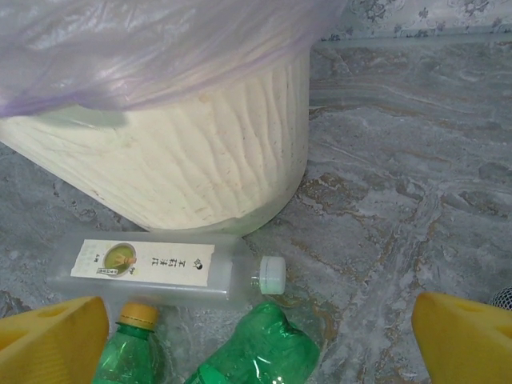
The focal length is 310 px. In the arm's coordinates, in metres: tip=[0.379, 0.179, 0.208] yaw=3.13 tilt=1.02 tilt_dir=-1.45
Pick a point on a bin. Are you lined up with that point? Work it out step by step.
Bin: at (201, 160)
Going straight down, the gripper lands at: (304, 355)
Error right in the picture ≈ -0.043 m
Error up in the picture ≈ 0.097 m
Picture right, in the arm's axes = (cos(yaw), sin(yaw)) = (cos(3.13), sin(3.13)) = (-1.000, 0.012)
Picture up, in the arm's axes = (-sin(yaw), cos(yaw)) = (-0.012, -1.000)
Move = error right · picture right + error up · picture up = -0.043 · (-1.000, 0.012) + 0.097 · (-0.012, -1.000) = (0.042, -0.098) m
New position = tip + move = (0.379, 0.179) + (0.042, -0.098) = (0.421, 0.081) m
Distance to move = √(0.042² + (-0.098)²) = 0.107 m
Lined up (within 0.02 m)? 0.107 ≥ 0.02, so no
